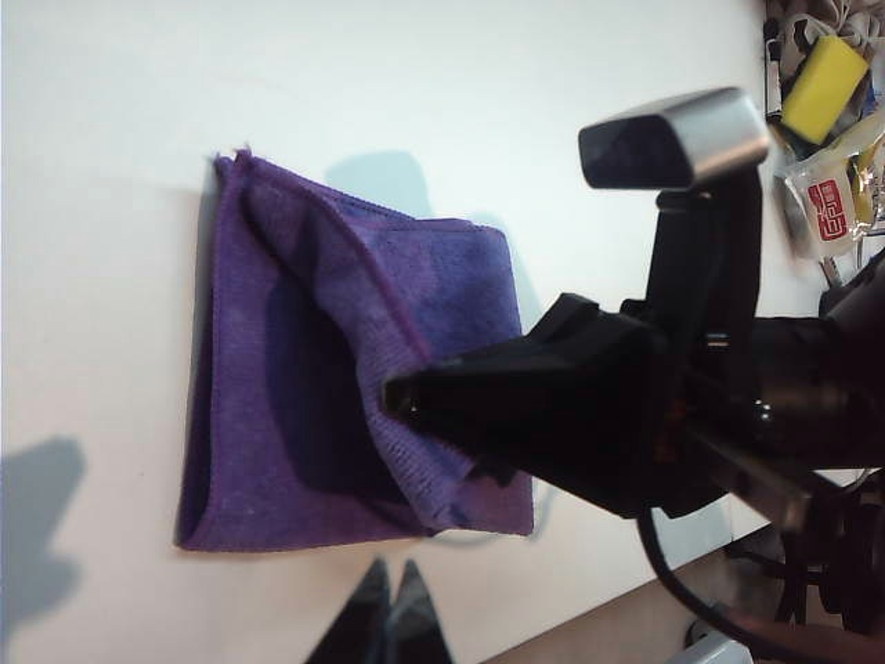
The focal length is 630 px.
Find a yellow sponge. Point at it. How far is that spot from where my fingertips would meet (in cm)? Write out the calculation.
Where the fingertips would meet: pixel (392, 585), depth ≈ 9.5 cm
Yellow sponge: pixel (834, 69), depth ≈ 73.8 cm
Forward = object depth - fingertip depth = 73.8 - 9.5 = 64.3 cm
Right of the fingertips ≈ 45.5 cm
Down from the fingertips ≈ -34.8 cm
Straight-line distance = √(forward² + right² + down²) = √(64.3² + 45.5² + (-34.8)²) = 86.1 cm
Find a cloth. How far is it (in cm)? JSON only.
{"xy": [342, 293], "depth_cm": 23.4}
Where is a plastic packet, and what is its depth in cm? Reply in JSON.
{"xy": [834, 197], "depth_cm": 72.0}
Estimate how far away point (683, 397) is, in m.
0.190
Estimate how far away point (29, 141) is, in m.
0.198
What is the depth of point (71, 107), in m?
0.207
